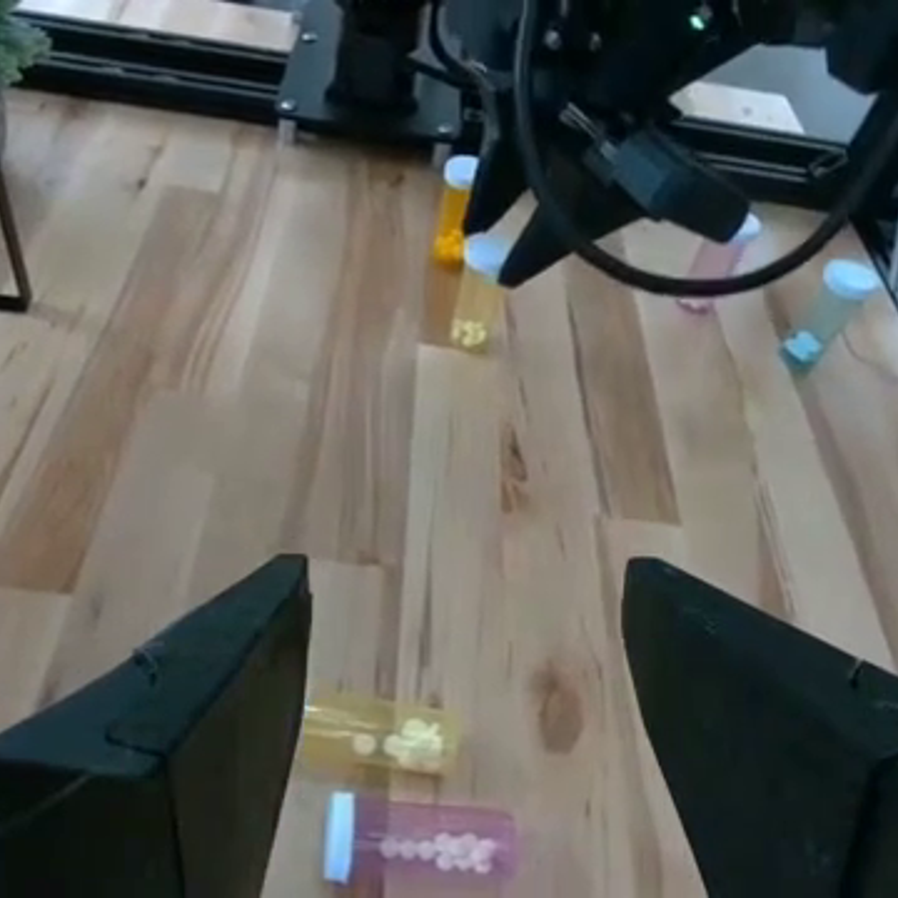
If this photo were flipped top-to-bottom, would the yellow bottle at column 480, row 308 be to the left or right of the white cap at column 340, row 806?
Right.

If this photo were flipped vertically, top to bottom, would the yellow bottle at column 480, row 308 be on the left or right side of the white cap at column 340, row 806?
Right.

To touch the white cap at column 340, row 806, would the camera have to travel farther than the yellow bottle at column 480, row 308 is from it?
No.

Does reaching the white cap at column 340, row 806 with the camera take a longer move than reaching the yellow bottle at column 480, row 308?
No.

